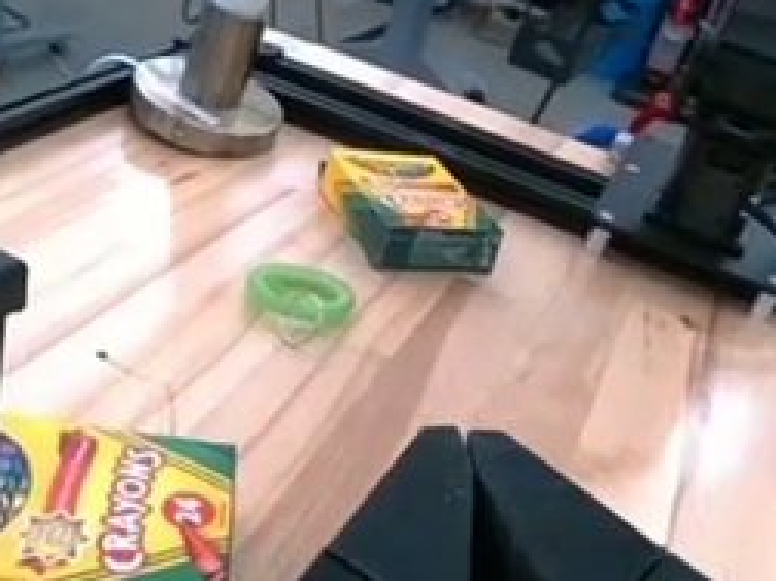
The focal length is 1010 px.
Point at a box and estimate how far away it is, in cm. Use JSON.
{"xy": [418, 224], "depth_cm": 53.4}
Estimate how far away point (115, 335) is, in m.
0.427
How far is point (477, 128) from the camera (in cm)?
71.8
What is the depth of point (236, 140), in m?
0.610
